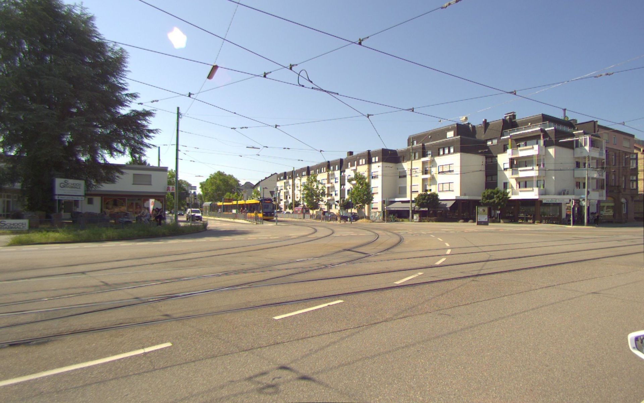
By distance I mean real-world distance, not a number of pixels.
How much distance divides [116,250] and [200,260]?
444 centimetres

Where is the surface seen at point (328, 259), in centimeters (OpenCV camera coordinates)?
(14, 165, 1027)

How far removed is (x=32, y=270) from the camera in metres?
8.19

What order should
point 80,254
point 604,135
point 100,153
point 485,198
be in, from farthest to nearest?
point 604,135, point 485,198, point 100,153, point 80,254

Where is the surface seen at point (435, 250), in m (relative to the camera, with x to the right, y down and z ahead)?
(4.19, 1.70, 12.51)

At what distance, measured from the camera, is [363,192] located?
163 ft

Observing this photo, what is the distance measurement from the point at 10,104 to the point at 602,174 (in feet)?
223

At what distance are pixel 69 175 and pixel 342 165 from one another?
50.3 meters

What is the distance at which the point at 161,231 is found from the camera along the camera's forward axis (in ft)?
73.5

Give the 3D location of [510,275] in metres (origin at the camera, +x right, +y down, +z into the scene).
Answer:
(4.52, 1.66, 8.02)

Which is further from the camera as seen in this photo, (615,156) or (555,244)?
(615,156)

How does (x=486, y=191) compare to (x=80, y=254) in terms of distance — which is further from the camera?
(x=486, y=191)

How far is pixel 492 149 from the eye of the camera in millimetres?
51470

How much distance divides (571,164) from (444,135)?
59.4 ft

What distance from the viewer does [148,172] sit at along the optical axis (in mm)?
43844

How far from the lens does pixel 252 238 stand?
17287 mm

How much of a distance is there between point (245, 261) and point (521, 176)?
48.9 m

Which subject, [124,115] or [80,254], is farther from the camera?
[124,115]

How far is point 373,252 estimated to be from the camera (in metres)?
11.9

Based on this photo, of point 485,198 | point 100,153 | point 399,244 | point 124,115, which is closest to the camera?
point 399,244

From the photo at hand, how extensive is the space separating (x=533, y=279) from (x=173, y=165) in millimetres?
33462

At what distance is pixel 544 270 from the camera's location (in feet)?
28.2

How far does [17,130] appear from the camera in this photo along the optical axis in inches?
1009
